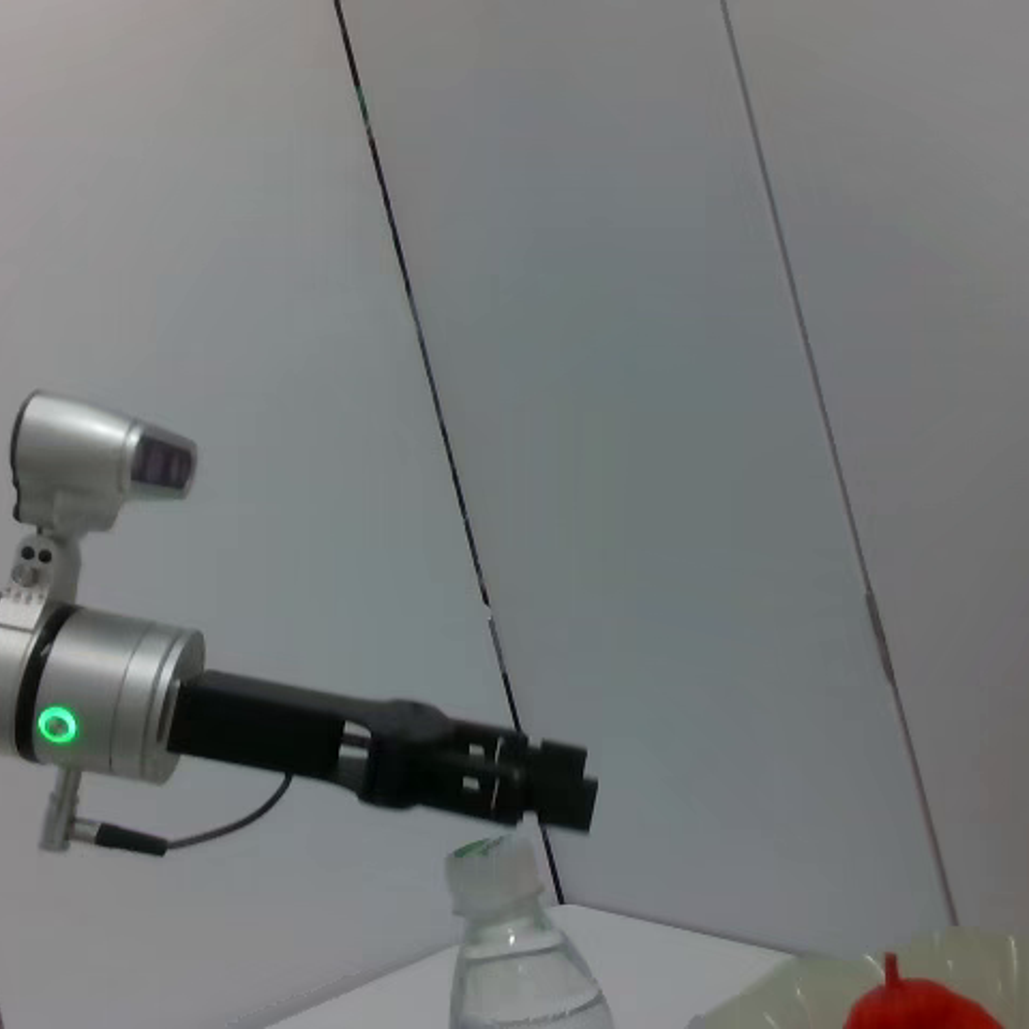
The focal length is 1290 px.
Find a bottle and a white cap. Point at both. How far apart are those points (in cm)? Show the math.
Bottle: at (522, 974), depth ≈ 45.1 cm
White cap: at (491, 873), depth ≈ 44.9 cm
Difference across the image ≈ 3.6 cm
Depth difference = 45.1 - 44.9 = 0.2 cm
Total distance = √(difference across the image² + depth difference²) = √(3.6² + 0.2²) = 3.6 cm
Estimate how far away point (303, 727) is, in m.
0.455
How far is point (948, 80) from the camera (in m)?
0.571
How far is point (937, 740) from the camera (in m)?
0.659
